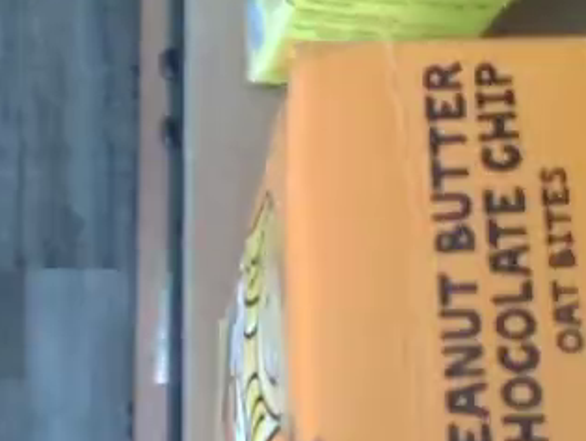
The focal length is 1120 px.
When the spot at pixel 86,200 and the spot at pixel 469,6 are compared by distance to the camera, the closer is the spot at pixel 469,6.
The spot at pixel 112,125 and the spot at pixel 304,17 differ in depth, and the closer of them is the spot at pixel 304,17.
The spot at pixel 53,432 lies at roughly 96.2 centimetres from the camera.
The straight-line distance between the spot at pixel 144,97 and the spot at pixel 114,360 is 23.5 centimetres.
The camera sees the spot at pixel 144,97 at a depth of 99.9 centimetres.
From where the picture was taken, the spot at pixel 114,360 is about 99.0 centimetres away.
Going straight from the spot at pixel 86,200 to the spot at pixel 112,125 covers 7.7 centimetres.
